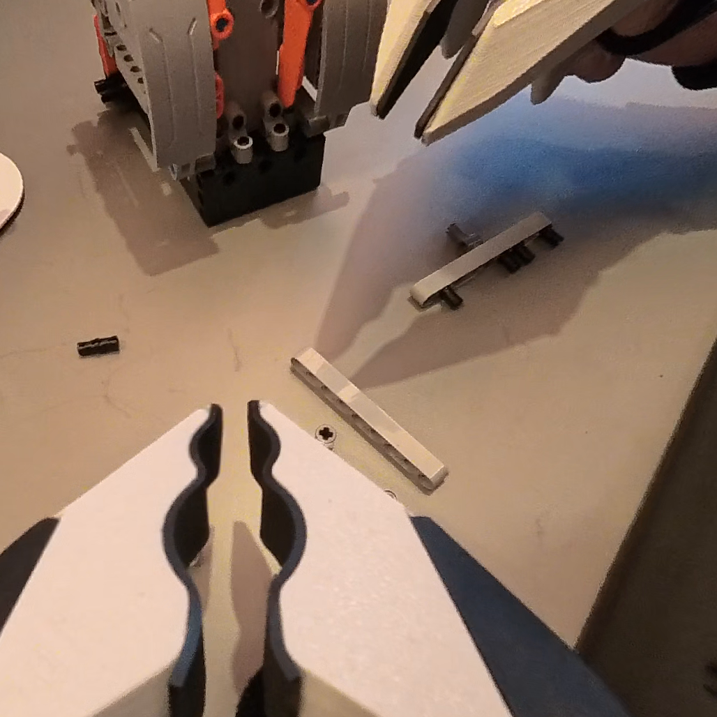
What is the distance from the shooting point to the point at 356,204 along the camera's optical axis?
0.276 m

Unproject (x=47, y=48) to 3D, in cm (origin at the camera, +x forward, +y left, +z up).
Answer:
(30.8, 16.8, 16.2)

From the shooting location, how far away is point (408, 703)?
0.062m

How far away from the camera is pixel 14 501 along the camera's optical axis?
17.1cm

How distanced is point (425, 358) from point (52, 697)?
0.194 metres

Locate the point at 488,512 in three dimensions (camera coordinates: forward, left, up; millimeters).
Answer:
(202, -44, -55)

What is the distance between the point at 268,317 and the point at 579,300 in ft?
0.416

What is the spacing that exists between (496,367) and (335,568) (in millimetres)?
167

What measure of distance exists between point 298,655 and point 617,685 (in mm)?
136

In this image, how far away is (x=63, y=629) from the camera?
2.47 inches

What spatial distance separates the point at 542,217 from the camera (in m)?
0.274

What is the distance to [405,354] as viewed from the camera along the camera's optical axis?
0.234 meters

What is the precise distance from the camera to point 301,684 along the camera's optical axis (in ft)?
0.204

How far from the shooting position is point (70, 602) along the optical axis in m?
0.067

